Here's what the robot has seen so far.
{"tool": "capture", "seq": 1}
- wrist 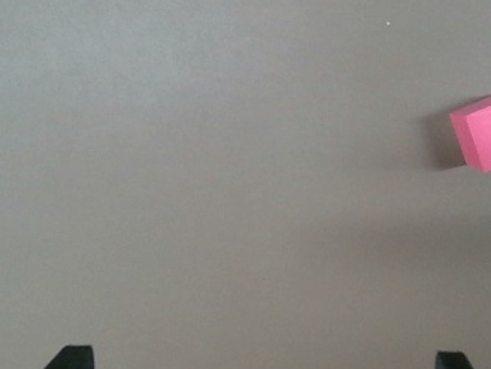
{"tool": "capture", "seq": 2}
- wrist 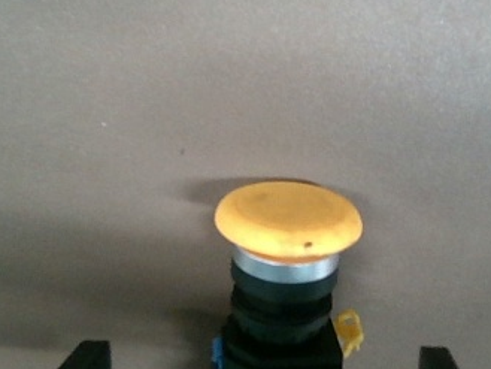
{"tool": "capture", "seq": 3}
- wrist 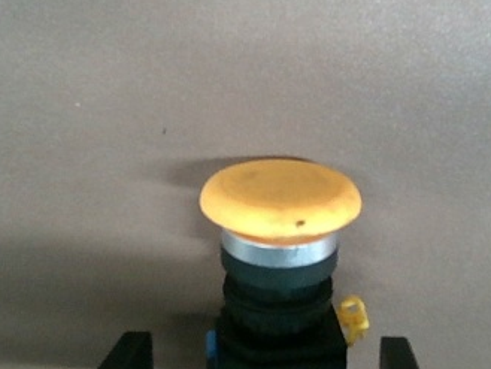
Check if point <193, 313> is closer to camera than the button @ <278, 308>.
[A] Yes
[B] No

B

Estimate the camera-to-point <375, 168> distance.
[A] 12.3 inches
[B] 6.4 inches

B

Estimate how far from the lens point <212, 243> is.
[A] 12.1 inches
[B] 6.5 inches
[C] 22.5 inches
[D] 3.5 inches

B

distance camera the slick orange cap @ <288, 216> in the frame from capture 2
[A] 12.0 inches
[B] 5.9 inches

B

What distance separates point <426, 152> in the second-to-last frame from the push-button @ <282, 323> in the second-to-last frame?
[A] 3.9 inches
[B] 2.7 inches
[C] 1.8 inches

B

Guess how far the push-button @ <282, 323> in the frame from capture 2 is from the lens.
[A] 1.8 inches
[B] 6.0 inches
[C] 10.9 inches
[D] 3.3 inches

B

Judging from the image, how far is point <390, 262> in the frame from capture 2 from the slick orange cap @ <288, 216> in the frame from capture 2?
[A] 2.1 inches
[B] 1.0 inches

A

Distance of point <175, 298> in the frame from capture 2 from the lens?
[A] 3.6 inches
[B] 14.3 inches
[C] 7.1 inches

C

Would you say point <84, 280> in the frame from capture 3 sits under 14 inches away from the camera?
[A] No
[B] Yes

B

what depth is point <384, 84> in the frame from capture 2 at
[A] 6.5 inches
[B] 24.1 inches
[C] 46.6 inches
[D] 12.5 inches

A

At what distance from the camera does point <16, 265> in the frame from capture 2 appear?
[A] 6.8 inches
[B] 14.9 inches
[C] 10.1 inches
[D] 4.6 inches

A

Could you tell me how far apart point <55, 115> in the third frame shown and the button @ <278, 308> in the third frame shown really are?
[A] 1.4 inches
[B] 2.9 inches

B

